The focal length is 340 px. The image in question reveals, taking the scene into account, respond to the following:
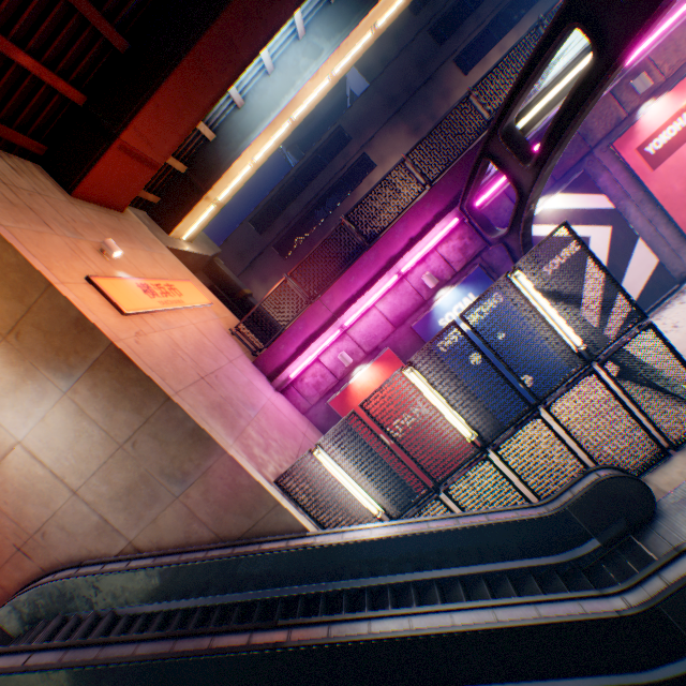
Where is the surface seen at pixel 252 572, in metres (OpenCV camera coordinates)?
(-1.75, 4.44, 6.62)

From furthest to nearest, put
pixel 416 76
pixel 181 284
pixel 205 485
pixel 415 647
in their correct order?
pixel 416 76
pixel 181 284
pixel 205 485
pixel 415 647

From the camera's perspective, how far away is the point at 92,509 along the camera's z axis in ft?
23.4

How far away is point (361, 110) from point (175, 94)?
23.5m

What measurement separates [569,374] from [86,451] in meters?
9.61

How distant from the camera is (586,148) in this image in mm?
9453

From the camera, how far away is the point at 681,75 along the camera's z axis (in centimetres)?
911

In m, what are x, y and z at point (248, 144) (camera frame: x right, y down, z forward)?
(-3.94, -8.27, 14.26)

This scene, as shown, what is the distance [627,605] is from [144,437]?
8.11 m

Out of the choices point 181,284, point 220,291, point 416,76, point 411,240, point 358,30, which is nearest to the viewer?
point 411,240

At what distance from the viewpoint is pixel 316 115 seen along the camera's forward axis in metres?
51.2

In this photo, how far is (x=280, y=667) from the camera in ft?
15.0

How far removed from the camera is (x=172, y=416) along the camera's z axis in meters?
6.72

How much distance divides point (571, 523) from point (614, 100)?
10.8 metres

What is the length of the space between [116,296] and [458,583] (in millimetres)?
8983

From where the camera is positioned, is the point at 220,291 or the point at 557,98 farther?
the point at 220,291

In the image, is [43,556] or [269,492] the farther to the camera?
[43,556]

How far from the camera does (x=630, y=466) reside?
6.69m

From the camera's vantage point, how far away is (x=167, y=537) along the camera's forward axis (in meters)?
7.15

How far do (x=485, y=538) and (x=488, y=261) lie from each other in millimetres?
7279

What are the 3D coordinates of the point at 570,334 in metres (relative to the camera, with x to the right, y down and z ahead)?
(4.12, -0.15, 6.20)

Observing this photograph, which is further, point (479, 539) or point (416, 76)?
point (416, 76)

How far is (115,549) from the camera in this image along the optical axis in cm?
725
